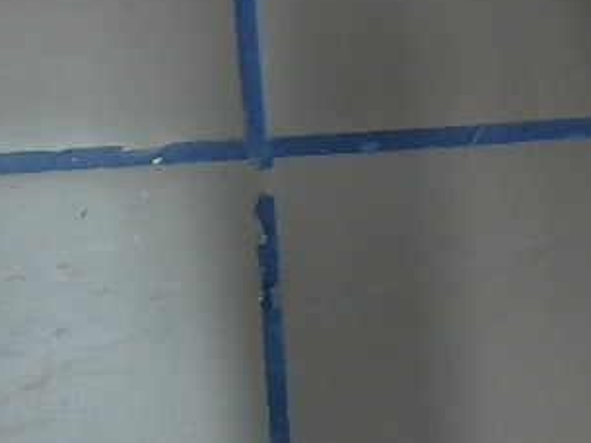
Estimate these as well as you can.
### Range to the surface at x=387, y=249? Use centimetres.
Approximately 43.7 centimetres.

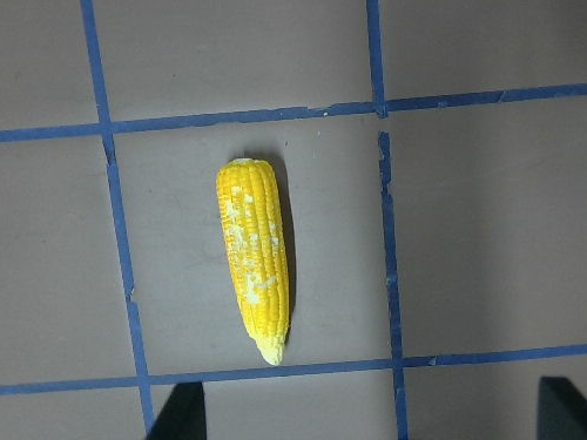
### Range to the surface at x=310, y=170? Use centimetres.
Approximately 47.7 centimetres.

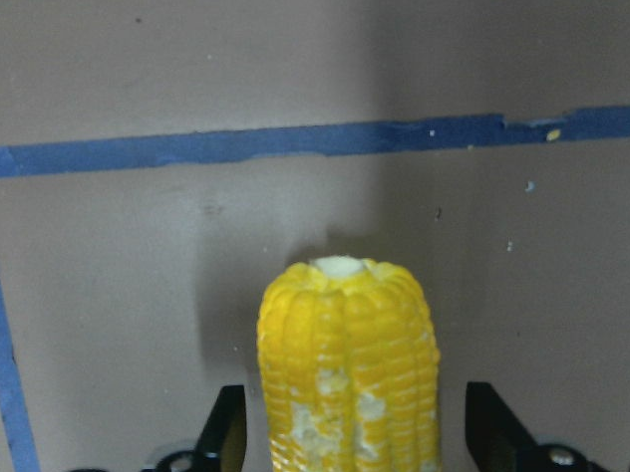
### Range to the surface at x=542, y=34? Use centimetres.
Approximately 14.0 centimetres.

